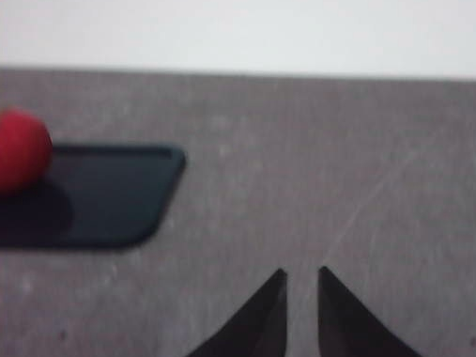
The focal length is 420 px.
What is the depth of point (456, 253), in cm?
33.7
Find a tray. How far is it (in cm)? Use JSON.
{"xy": [105, 202], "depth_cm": 36.5}
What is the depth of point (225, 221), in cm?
35.7
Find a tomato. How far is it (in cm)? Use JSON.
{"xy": [18, 150], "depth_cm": 34.2}
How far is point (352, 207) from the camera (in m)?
0.384
